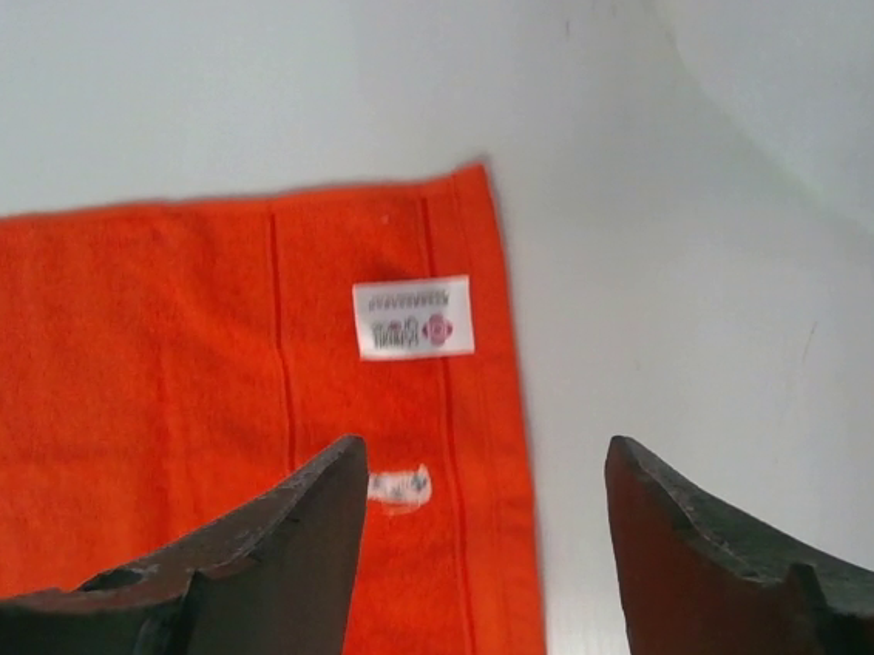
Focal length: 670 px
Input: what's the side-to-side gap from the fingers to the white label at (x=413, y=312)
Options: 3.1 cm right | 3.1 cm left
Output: 3.1 cm left
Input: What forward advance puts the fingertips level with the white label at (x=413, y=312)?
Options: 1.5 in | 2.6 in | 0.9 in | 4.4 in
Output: 4.4 in
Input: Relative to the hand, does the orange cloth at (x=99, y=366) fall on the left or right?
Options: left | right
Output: left
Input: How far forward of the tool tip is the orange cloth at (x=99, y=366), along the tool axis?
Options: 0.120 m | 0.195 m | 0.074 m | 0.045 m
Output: 0.120 m
